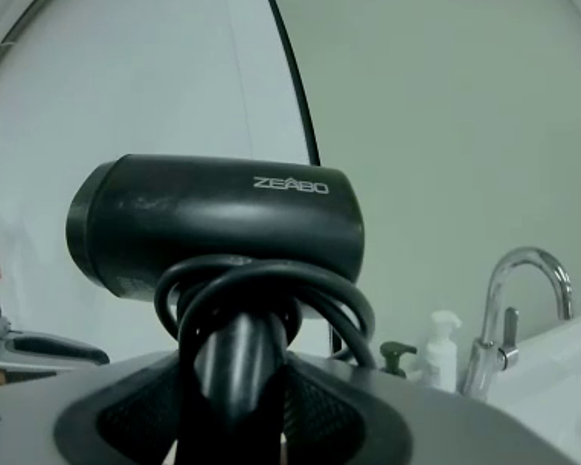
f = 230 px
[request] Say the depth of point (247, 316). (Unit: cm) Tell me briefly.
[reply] Estimated at 9 cm.
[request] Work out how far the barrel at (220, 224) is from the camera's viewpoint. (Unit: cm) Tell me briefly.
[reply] Depth: 9 cm.
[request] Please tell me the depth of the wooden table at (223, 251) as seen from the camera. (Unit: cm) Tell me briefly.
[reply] No wooden table in view, so I can't say.
